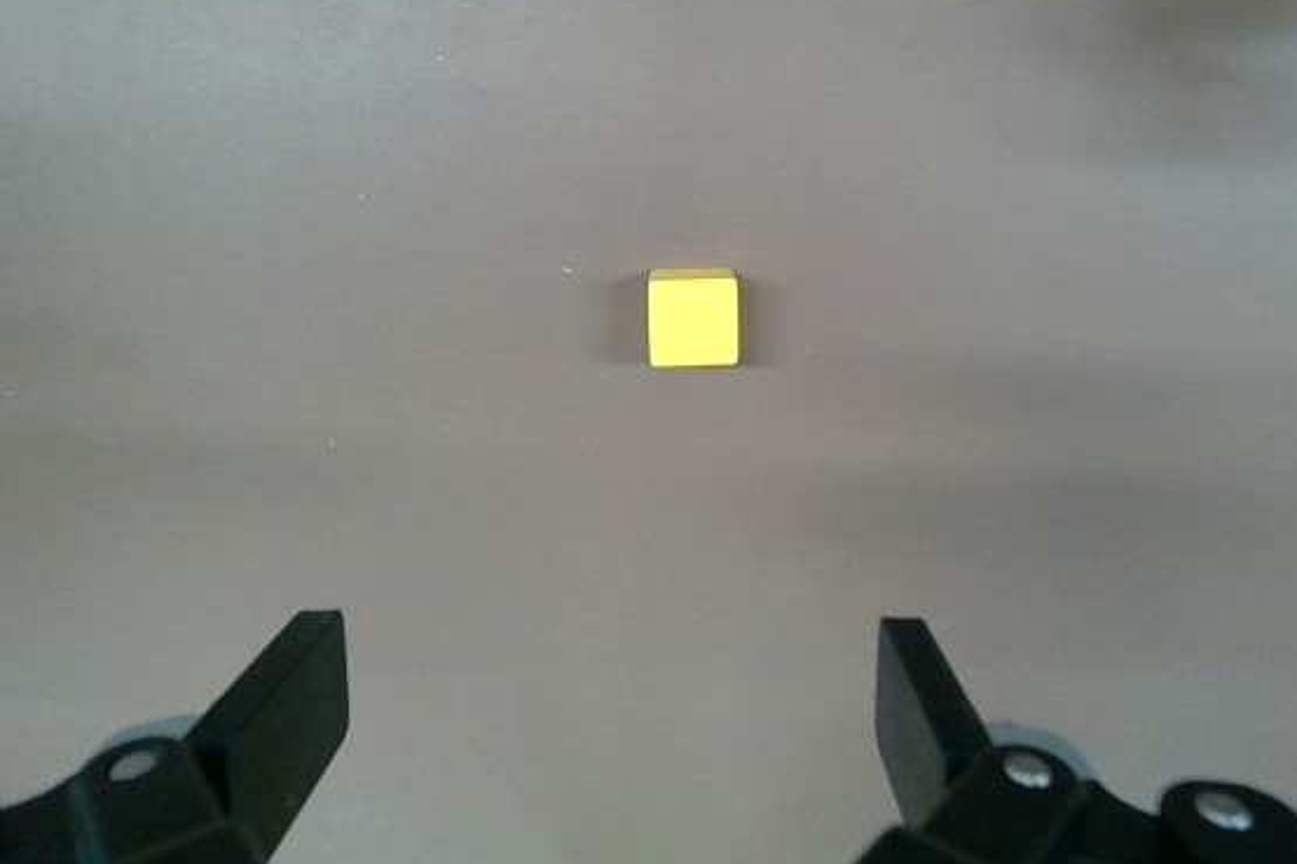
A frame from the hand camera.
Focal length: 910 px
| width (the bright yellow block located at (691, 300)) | 5 cm |
